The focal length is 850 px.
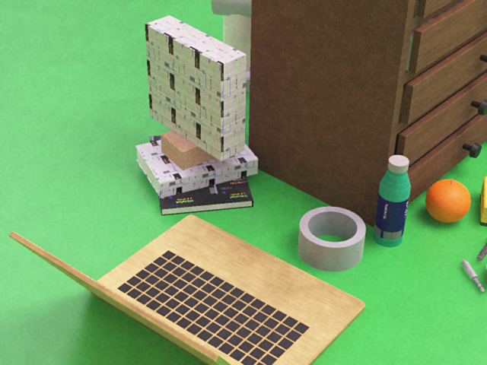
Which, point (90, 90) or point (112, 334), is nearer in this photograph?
point (112, 334)

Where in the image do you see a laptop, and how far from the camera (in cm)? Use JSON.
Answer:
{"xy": [221, 297], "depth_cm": 122.8}

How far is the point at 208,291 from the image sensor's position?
1237 mm

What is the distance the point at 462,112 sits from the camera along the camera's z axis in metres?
1.426

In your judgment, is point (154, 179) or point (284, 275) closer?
point (284, 275)

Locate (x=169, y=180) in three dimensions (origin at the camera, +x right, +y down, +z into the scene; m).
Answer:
(-0.122, -0.003, 1.408)

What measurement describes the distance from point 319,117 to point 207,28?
70.5 centimetres

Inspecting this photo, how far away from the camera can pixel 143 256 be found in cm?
129.9

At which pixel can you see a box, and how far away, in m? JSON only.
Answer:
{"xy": [196, 86], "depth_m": 1.356}

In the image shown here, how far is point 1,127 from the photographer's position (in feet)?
5.309

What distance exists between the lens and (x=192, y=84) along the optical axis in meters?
1.364

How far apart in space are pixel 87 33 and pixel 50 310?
2.984 ft

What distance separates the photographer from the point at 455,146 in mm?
1464

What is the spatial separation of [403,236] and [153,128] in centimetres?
53.5

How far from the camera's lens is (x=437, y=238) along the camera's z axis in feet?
4.479

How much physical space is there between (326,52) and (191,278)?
0.396m

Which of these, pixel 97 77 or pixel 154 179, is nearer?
pixel 154 179

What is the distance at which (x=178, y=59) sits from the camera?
4.477 ft

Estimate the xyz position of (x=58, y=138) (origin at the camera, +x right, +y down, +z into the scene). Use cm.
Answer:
(-34.4, -8.3, 159.1)
